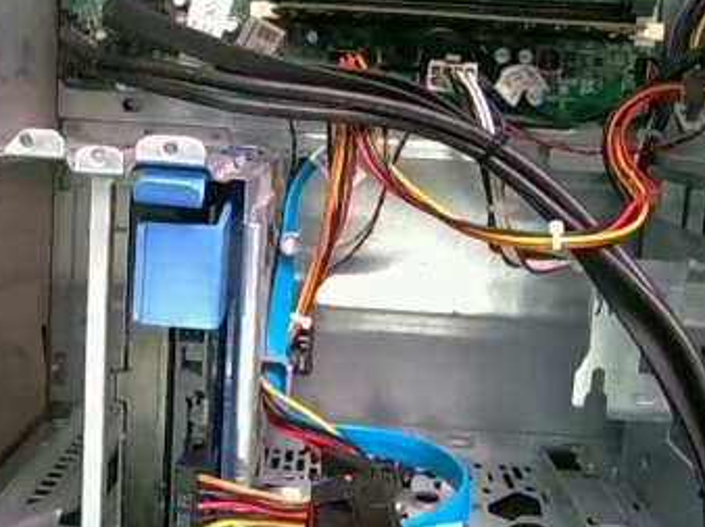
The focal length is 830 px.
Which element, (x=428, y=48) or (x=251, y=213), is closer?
(x=251, y=213)

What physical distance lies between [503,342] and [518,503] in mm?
69

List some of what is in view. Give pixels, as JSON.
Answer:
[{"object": "blue data cable", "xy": [455, 478]}]

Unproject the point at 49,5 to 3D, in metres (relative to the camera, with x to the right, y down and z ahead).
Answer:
(-0.123, -0.104, 0.319)

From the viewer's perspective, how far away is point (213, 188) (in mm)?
216

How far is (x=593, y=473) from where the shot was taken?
36.9 cm

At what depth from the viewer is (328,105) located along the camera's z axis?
0.269m

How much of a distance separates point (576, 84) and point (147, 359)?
213mm

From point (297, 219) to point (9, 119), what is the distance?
0.368 feet

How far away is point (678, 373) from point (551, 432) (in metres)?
0.137

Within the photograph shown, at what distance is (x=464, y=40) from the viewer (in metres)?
0.317

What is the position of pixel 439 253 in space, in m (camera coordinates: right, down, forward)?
(0.037, -0.005, 0.363)

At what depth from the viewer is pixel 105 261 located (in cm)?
20.6

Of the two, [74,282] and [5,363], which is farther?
[74,282]

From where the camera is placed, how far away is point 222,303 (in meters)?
0.209

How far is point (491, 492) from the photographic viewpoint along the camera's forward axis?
0.342 metres

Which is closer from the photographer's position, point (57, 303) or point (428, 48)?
point (428, 48)

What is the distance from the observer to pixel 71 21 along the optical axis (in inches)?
12.56
